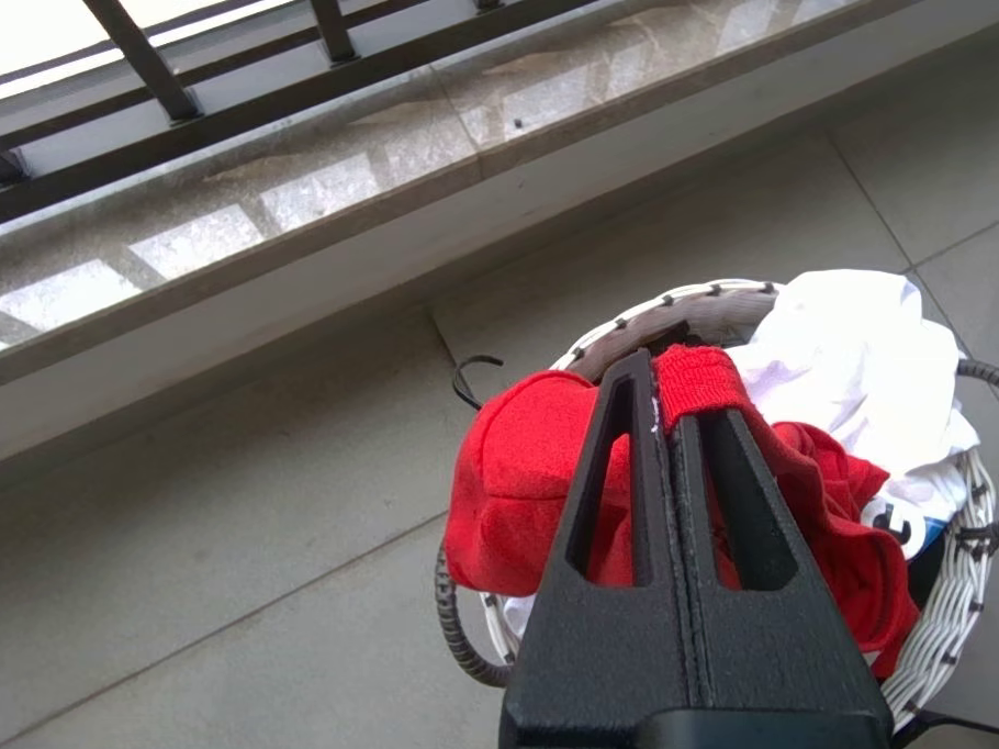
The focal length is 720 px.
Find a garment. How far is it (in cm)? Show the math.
Position in the image: (845, 364)
Edge pixels: (783, 290), (966, 488)
Apparent size = √((966 − 783)² + (488 − 290)²) = 270 px
Physical size ≈ 20.1 cm
Depth = focal length × physical size ÷ apparent size = 720 × 20.1 ÷ 270 = 53.6 cm
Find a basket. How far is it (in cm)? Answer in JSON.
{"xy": [724, 305], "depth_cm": 56.2}
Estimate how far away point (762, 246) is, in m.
0.95
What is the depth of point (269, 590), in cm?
79.5
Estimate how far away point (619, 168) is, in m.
0.81
